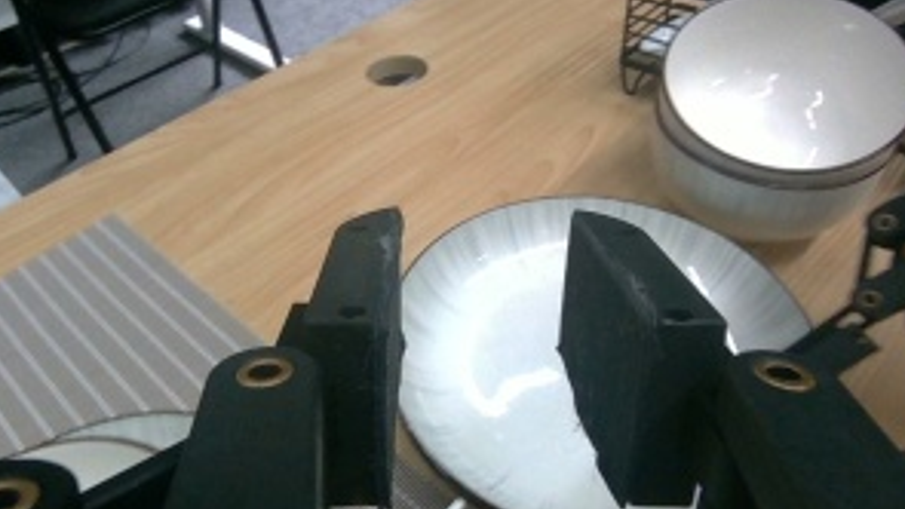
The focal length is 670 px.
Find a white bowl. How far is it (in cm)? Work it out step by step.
Pixel: (789, 93)
Endpoints: (703, 215), (846, 1)
Apparent size = sqrt((846 - 703)^2 + (215 - 1)^2) = 257 px
Physical size ≈ 13.1 cm
Depth = focal length * physical size / apparent size = 670 * 13.1 / 257 = 34.2 cm
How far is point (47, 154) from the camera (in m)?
1.640
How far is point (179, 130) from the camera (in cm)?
49.7
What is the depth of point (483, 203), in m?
0.409
